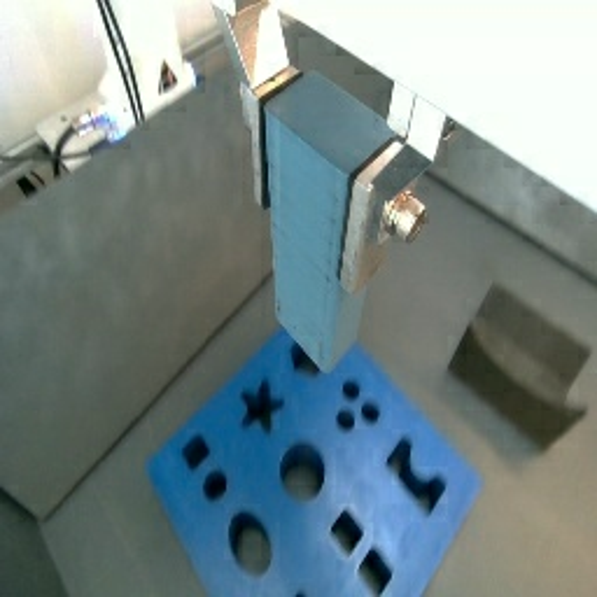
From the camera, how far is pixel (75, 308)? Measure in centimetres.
Close to 38.3 cm.
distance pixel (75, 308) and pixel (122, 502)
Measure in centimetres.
I'd say 16.0 cm.
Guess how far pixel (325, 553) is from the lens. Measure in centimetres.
It's about 31.2 cm away.
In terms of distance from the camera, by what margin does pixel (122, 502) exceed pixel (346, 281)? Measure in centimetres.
23.9 cm.
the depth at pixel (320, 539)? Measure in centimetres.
Maybe 31.7 cm.
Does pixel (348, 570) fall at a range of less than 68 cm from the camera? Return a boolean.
True
